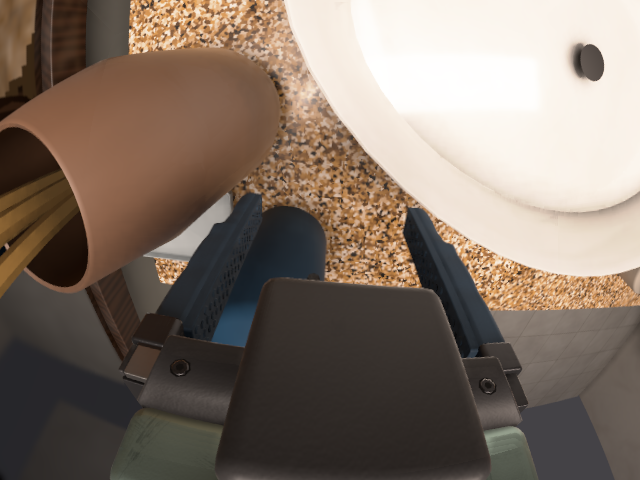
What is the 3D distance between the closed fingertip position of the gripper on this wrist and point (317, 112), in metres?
0.14

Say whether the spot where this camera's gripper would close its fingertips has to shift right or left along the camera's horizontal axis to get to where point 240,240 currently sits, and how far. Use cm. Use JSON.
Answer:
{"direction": "left", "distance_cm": 4.1}

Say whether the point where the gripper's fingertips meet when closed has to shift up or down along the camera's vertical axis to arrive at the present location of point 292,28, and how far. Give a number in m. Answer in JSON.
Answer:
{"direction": "up", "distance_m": 0.106}

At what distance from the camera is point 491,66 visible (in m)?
0.22

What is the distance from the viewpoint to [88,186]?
0.224 ft

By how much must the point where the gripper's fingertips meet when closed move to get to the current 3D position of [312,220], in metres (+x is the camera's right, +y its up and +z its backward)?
(-0.015, 0.004, -0.128)

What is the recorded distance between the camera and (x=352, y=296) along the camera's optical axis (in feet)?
0.16

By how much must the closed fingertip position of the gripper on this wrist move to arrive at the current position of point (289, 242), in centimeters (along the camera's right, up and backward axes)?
(-3.3, -1.7, -7.6)

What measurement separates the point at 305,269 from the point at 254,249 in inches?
1.72

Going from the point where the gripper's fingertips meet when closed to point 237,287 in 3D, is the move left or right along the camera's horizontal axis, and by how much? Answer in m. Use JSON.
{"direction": "left", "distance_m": 0.063}

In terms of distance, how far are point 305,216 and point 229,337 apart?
0.500 ft

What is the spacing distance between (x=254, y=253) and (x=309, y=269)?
0.04 m

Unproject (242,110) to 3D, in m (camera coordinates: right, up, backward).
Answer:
(-0.043, 0.072, -0.155)

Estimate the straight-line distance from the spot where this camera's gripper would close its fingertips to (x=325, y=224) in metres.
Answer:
0.15

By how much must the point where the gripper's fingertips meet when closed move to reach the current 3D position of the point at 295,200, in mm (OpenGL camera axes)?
(-33, 25, -135)

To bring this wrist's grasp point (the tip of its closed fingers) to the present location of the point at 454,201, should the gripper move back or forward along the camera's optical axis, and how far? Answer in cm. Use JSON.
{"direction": "forward", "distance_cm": 4.9}

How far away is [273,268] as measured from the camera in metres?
0.21

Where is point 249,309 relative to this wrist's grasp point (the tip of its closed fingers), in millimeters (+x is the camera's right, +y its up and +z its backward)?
(-50, -56, -7)

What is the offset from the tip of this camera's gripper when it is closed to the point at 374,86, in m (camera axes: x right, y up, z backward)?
(0.035, 0.108, -0.051)

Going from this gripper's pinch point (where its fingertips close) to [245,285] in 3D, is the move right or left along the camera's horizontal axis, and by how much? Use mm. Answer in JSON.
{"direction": "left", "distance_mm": 57}
